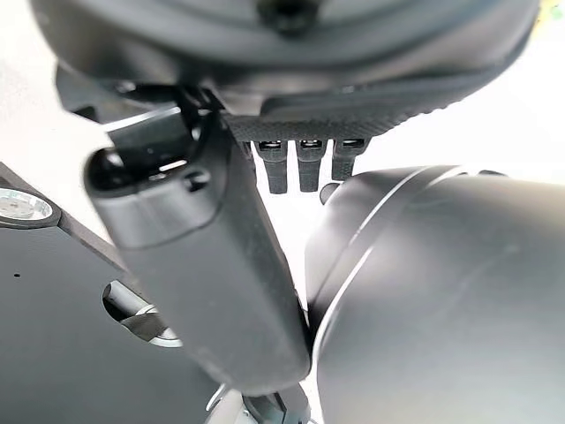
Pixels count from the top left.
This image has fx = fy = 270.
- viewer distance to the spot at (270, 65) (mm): 47
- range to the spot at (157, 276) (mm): 63
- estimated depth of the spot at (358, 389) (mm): 71
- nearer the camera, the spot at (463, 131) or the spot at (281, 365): spot at (281, 365)
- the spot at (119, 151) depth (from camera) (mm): 59
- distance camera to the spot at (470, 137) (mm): 464
